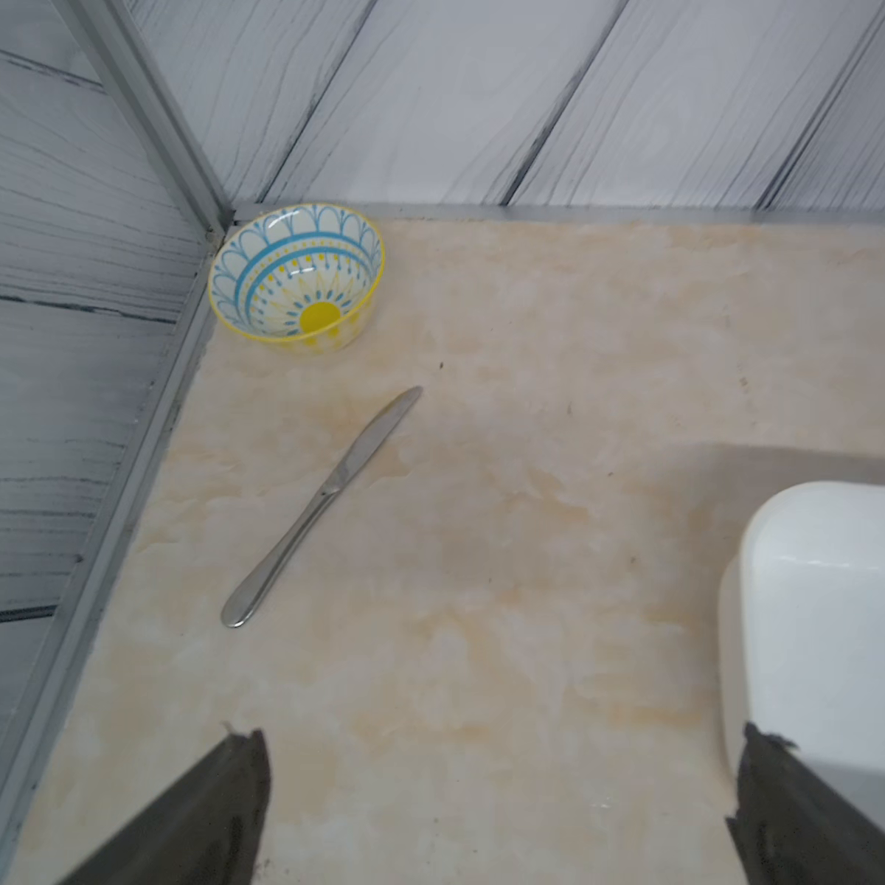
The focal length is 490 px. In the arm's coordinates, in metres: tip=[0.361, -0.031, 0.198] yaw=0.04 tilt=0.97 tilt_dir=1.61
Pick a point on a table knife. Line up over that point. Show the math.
Table knife: pixel (322, 507)
Going straight down, the gripper lands at: (484, 755)
Error right in the picture ≈ -0.101 m
Error up in the picture ≈ 0.129 m
Picture right, in the arm's axes = (cos(yaw), sin(yaw)) = (cos(0.04), sin(0.04)) = (0.999, 0.040)
Picture up, in the arm's axes = (-sin(yaw), cos(yaw)) = (-0.040, 0.999)
Move = error right × picture right + error up × picture up = -0.101 × (0.999, 0.040) + 0.129 × (-0.040, 0.999) = (-0.106, 0.125) m
Target = tip + move = (0.361, -0.031) + (-0.106, 0.125) = (0.255, 0.094) m
Length of the move = √((-0.106)² + 0.125²) = 0.164 m
Already lined up (within 0.02 m)? 0.164 ≥ 0.02, so no
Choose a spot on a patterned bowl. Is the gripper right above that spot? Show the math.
Patterned bowl: pixel (297, 276)
Going straight down, the gripper lands at: (484, 755)
Error right in the picture ≈ -0.147 m
Error up in the picture ≈ 0.315 m
Picture right, in the arm's axes = (cos(yaw), sin(yaw)) = (cos(0.04), sin(0.04)) = (0.999, 0.040)
Picture up, in the arm's axes = (-sin(yaw), cos(yaw)) = (-0.040, 0.999)
Move = error right × picture right + error up × picture up = -0.147 × (0.999, 0.040) + 0.315 × (-0.040, 0.999) = (-0.159, 0.309) m
Target = tip + move = (0.361, -0.031) + (-0.159, 0.309) = (0.202, 0.278) m
Length of the move = √((-0.159)² + 0.309²) = 0.348 m
Lined up (within 0.02 m)? 0.348 ≥ 0.02, so no
